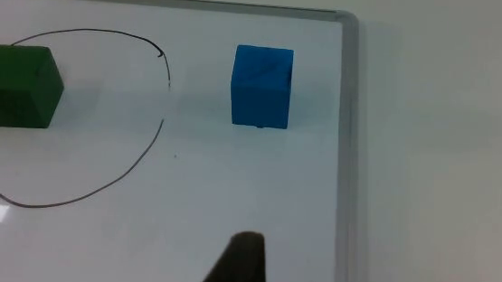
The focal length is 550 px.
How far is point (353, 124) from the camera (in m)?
0.49
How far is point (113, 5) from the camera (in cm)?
58.2
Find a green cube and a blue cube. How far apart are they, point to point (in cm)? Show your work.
Green cube: at (27, 97), depth ≈ 43.8 cm
Blue cube: at (263, 86), depth ≈ 44.2 cm
Offset in the image plane ≈ 18.6 cm
Depth offset = 44.2 - 43.8 = 0.4 cm
Straight-line distance = sqrt(offset in the image plane^2 + depth offset^2) = sqrt(18.6^2 + 0.4^2) = 18.6 cm
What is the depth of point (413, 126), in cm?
49.0
